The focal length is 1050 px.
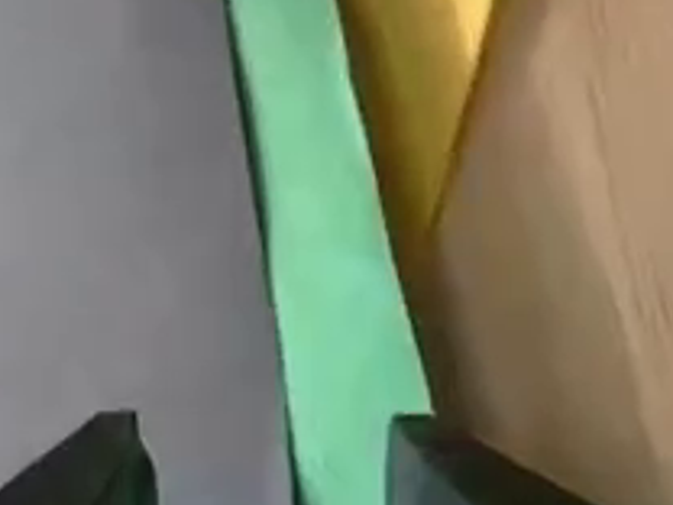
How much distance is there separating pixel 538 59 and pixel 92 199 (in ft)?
0.269

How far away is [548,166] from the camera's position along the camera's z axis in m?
0.136

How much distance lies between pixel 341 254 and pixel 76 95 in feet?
0.229

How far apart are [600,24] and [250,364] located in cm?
6.6

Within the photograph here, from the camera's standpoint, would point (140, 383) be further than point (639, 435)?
Yes

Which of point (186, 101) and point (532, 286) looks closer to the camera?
point (532, 286)

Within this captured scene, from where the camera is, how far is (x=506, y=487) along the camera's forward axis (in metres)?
0.088

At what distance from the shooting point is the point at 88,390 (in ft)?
0.573

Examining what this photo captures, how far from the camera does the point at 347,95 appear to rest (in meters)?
0.150

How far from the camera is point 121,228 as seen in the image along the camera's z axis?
0.176m

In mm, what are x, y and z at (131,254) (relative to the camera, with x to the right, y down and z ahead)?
(-35, 0, 174)

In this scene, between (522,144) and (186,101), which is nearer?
(522,144)

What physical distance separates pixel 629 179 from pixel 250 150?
0.188 feet

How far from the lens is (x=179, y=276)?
0.543 feet

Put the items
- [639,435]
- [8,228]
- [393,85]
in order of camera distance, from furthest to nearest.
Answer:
[8,228] → [393,85] → [639,435]

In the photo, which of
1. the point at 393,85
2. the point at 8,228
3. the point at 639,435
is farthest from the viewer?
the point at 8,228

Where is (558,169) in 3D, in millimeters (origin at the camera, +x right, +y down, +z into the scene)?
(27, -10, 135)

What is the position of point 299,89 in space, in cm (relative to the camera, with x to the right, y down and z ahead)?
(-0.6, -2.4, 15.6)

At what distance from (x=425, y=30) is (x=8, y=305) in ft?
0.311

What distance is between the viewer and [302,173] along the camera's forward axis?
0.153 m

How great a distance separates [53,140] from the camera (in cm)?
19.1

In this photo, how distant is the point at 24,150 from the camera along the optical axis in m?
0.196

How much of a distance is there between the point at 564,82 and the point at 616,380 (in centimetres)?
3.7
